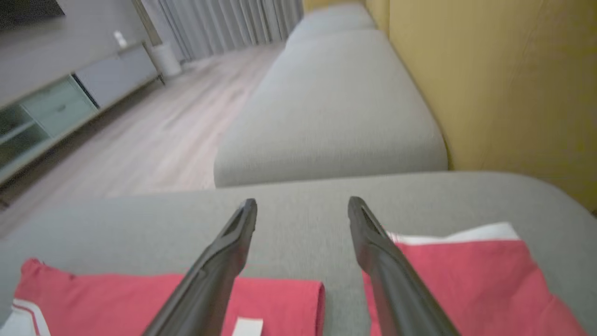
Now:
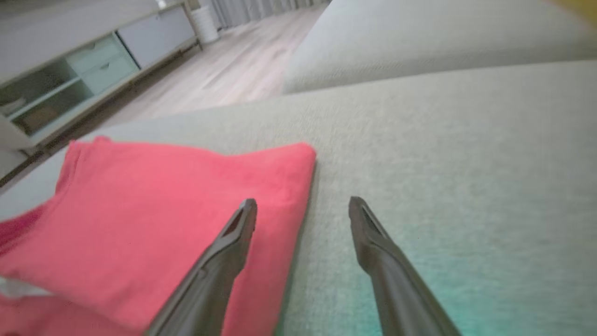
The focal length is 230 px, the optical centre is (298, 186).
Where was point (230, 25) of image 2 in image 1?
[193, 58]
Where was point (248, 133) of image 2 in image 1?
[160, 249]
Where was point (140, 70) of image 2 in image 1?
[98, 109]
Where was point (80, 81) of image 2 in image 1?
[35, 124]
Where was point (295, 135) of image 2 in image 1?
[189, 256]
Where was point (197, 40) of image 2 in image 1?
[158, 74]
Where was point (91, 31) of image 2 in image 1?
[47, 72]
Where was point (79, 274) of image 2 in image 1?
out of view
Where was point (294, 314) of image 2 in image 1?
out of view
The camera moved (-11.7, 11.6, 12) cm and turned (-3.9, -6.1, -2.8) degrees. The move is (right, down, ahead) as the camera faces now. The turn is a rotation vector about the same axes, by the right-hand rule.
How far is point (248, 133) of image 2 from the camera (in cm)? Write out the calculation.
Same point in image 1: (160, 249)
Lens distortion: small
Without the rotation = (160, 249) rotated by (3.9, 6.1, 2.8) degrees = (191, 224)
Parallax in y = 224 - 133 = 91 px
Pixels from centre = 224 - 186 = 38 px
Depth = (focal length · move down - pixels from centre · move ahead) / parallax = (230 · 11.6 - 38 · 12) / 91 = (2668 - 456) / 91 = 2212 / 91 = 24.3 cm
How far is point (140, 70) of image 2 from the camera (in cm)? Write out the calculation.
Same point in image 1: (98, 109)
Lens distortion: too large to triangulate
Depth by eye ≈ 194.2 cm
